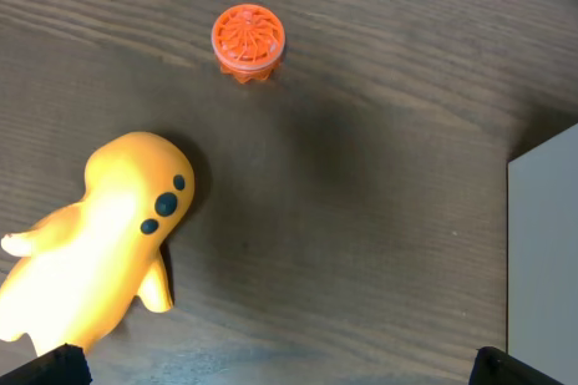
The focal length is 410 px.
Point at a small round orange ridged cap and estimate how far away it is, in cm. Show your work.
Position in the image: (247, 30)
Endpoints: (213, 48), (284, 36)
Apparent size = √((284 − 213)² + (48 − 36)²) = 72 px
Physical size ≈ 5.1 cm
Distance = focal length × physical size / apparent size = 410 × 5.1 / 72 = 29.0 cm
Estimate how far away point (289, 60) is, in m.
0.308
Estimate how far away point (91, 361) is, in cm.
25.5
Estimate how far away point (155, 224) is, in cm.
22.1
